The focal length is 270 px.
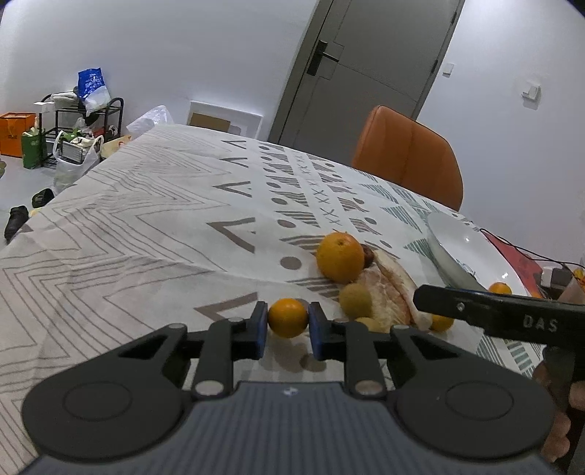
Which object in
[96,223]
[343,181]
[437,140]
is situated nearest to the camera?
[96,223]

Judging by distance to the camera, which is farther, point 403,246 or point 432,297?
point 403,246

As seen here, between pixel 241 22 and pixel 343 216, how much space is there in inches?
60.40

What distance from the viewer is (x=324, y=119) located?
1.576 m

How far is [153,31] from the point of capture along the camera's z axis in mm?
1097

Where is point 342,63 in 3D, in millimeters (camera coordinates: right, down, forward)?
(315, -1088, 1359)

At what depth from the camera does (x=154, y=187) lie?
24.8 centimetres

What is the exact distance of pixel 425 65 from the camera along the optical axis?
1.350m

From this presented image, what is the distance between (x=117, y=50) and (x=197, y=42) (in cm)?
54.7

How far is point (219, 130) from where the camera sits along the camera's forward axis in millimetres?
1519

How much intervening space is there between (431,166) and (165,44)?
157.9cm

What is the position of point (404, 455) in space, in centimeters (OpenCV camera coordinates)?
(2.1, 4.0, 3.6)

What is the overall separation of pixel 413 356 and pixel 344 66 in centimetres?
173.6

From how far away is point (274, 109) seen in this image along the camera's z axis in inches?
59.86

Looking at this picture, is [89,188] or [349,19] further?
[349,19]

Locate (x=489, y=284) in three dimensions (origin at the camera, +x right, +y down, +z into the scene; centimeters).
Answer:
(30.8, 6.2, 33.4)

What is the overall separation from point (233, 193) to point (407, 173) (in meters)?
0.714

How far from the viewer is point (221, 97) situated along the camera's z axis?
143.5 centimetres

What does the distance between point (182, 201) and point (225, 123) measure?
1463 millimetres

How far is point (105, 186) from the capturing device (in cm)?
22.1

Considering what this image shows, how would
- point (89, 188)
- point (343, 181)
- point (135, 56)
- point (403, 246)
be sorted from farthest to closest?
point (135, 56) → point (343, 181) → point (403, 246) → point (89, 188)

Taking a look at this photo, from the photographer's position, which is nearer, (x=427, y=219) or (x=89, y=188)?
(x=89, y=188)

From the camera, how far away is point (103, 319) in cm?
12.8
